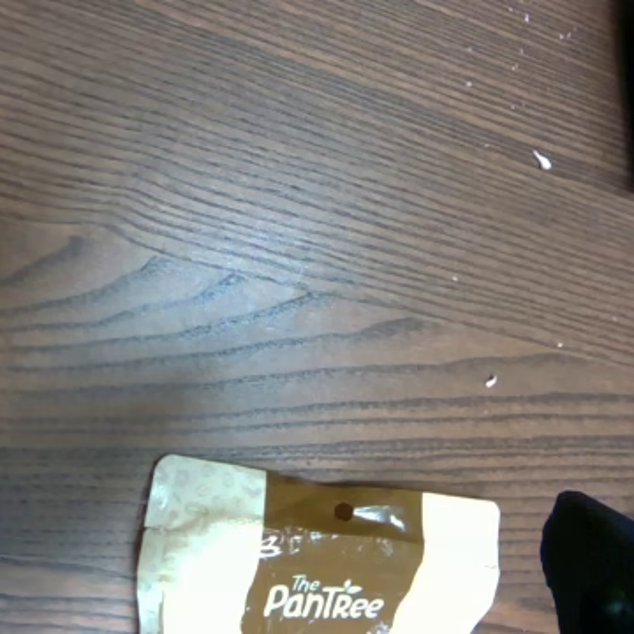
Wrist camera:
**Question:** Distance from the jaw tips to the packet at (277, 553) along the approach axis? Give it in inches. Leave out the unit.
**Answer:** 3.3

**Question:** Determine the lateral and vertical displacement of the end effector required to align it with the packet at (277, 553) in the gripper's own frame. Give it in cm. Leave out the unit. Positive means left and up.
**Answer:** -1.1, -10.2

